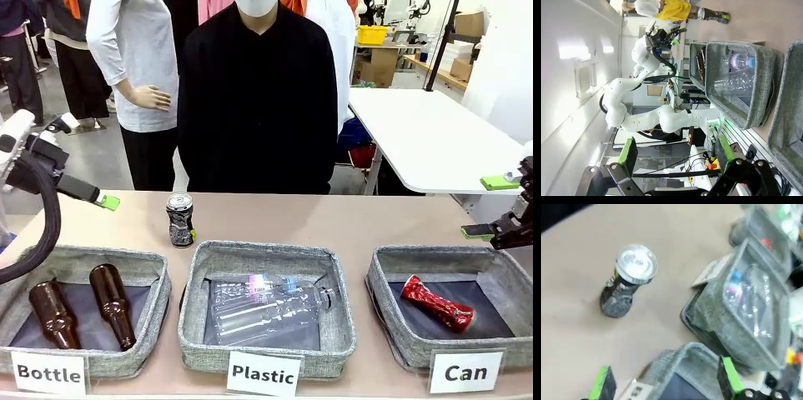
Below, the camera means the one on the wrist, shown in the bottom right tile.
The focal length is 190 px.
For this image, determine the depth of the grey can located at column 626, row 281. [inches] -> Around 9.1 in.
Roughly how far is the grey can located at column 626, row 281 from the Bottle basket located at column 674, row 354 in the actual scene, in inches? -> About 5.1 in, straight-line.
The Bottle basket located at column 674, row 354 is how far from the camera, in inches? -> 11.1 in from the camera.
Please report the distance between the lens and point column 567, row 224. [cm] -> Looks like 36.7 cm.
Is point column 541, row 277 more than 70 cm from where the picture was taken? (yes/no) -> no
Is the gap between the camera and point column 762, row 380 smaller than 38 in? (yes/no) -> yes
